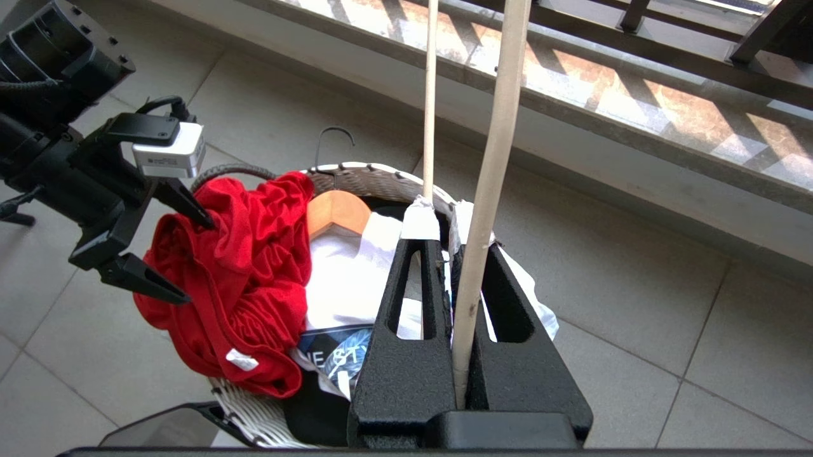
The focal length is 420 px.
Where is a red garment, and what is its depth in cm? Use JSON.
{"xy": [238, 264], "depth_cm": 39.1}
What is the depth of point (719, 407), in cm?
64.9
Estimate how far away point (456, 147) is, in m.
0.842
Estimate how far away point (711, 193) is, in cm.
56.9
